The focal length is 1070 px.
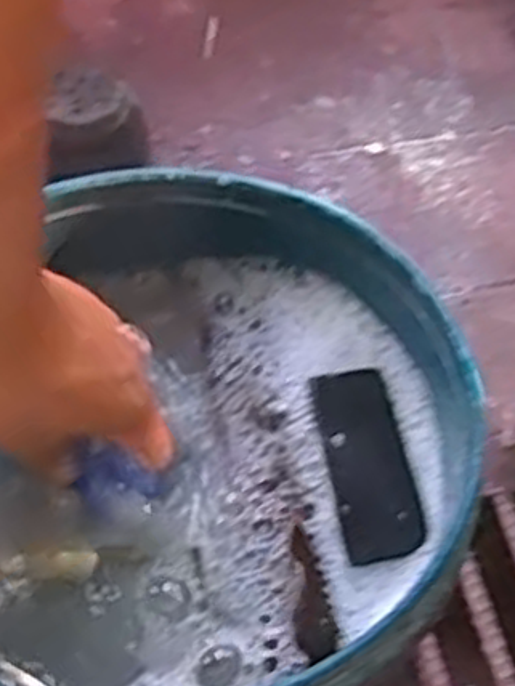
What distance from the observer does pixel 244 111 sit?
111.6 cm

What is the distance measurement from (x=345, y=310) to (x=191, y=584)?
17.4 centimetres

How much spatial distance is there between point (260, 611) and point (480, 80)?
77.1 centimetres

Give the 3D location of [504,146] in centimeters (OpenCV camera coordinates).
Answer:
(24.6, -19.3, 107.3)

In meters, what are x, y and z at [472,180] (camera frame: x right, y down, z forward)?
(0.209, -0.156, 1.046)

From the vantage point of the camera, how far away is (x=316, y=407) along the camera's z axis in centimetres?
57.1

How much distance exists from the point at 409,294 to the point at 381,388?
57mm

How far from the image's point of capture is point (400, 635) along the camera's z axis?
44.9 centimetres

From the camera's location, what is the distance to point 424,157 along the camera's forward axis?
106.6 centimetres

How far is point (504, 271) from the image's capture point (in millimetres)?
999

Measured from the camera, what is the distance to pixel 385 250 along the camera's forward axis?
55.7 cm

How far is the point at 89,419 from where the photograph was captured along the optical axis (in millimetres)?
509

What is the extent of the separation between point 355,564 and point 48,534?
15.9cm

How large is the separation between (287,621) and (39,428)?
0.499 feet

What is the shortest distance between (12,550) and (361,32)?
0.824 metres

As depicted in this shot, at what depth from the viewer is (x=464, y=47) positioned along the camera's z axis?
116.6 centimetres

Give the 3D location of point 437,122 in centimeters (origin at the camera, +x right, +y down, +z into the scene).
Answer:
(18.3, -22.1, 110.0)

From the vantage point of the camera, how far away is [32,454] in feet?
1.684
